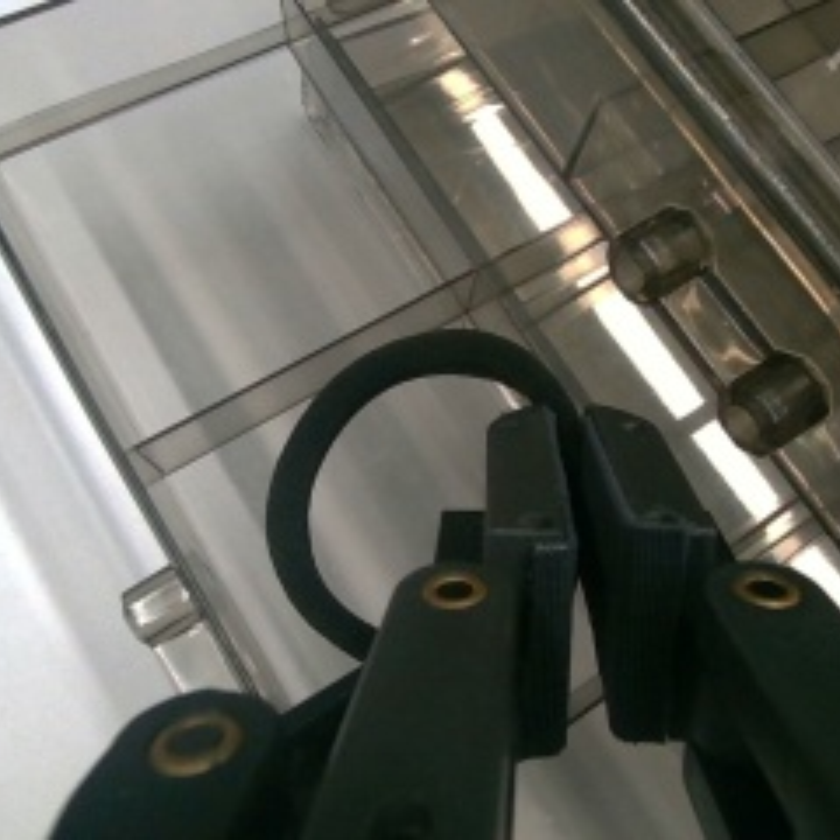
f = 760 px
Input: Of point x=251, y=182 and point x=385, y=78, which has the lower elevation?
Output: point x=251, y=182
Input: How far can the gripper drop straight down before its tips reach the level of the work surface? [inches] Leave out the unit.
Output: 2.5
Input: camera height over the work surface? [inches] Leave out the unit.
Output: 6.6
